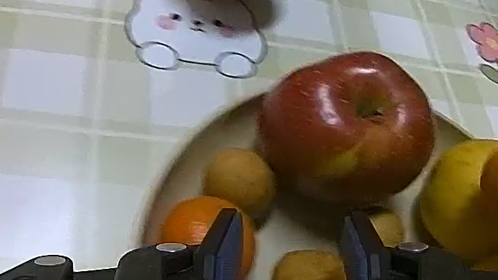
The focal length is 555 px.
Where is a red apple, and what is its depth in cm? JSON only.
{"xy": [346, 125], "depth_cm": 19.8}
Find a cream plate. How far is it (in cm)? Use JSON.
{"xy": [182, 164], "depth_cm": 20.1}
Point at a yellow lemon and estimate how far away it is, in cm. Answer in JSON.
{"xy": [459, 197], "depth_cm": 21.8}
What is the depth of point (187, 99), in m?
0.250
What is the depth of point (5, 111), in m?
0.210
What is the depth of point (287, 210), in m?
0.230
